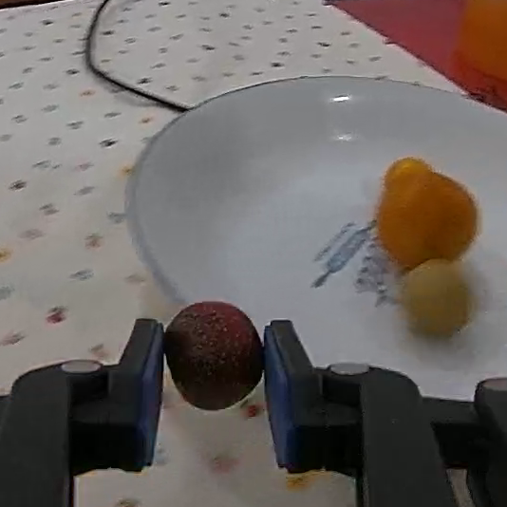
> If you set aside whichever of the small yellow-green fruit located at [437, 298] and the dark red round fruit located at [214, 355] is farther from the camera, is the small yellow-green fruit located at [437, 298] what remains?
No
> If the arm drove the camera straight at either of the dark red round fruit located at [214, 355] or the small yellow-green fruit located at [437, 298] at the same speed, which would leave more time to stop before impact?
The small yellow-green fruit
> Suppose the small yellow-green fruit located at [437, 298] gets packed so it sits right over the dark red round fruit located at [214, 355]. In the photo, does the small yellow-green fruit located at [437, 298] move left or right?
Left
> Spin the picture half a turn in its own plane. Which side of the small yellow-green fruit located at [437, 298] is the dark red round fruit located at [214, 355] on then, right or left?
Right
